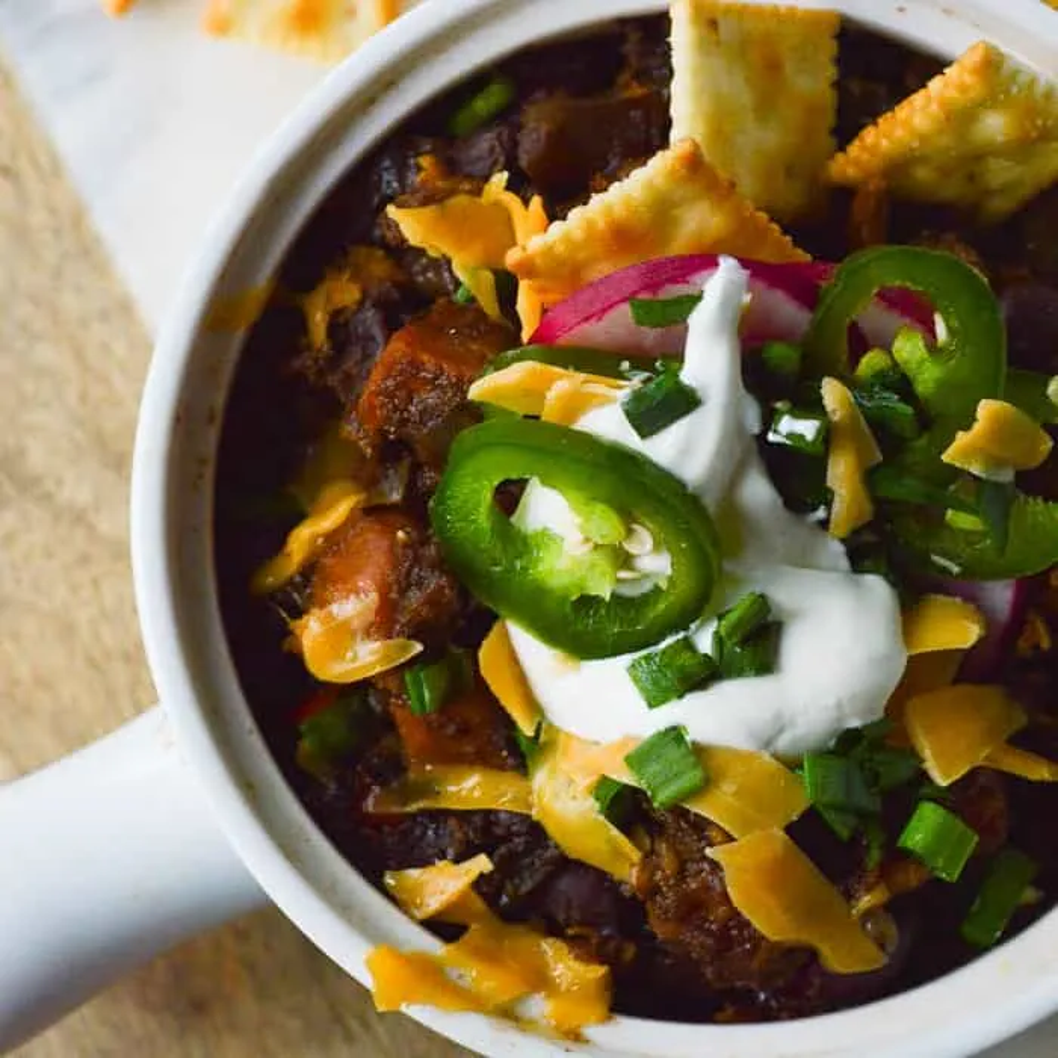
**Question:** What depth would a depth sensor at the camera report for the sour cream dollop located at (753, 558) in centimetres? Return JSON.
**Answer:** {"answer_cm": 27.8}

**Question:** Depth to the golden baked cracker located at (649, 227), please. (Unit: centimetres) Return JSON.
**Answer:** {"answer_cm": 28.1}

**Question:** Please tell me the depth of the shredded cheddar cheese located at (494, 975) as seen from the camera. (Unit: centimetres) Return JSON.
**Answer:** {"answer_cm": 29.3}

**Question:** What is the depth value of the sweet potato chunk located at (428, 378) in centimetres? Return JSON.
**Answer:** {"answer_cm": 29.2}

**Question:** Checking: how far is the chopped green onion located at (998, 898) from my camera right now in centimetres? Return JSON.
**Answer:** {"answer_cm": 30.0}

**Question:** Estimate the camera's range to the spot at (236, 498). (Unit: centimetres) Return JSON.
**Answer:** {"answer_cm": 30.1}

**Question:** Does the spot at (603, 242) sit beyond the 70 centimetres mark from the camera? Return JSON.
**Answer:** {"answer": false}

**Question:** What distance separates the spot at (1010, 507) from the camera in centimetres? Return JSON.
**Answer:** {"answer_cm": 28.0}

